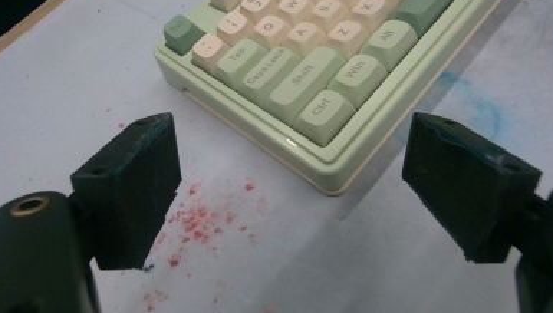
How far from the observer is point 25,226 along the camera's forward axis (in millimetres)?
63

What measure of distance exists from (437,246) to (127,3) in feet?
1.05

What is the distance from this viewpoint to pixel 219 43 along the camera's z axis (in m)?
0.16

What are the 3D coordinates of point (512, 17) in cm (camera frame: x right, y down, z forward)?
(12.0, -7.1, 15.7)

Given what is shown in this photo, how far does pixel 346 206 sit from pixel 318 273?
3.1cm

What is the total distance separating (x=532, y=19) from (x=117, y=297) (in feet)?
0.80

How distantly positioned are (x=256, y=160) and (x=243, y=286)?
61mm

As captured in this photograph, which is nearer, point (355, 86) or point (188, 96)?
point (355, 86)

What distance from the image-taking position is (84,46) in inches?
10.80

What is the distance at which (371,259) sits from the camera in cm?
12.4

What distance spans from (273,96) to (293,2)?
63mm

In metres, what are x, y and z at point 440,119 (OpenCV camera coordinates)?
(0.050, -0.011, 0.094)

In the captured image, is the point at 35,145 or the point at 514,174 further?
the point at 35,145

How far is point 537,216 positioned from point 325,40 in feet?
0.37

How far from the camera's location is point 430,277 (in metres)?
0.12

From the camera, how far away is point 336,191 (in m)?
0.14

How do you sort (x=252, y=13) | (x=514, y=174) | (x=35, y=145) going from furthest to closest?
1. (x=35, y=145)
2. (x=252, y=13)
3. (x=514, y=174)

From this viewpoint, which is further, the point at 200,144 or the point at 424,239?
the point at 200,144

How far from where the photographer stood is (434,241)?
0.395ft

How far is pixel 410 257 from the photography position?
0.395 ft

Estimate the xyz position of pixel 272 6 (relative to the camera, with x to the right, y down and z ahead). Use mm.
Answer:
(-2, -83, 170)

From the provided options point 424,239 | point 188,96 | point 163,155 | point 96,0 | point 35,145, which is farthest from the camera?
point 96,0

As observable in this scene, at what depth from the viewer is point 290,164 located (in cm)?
14.6
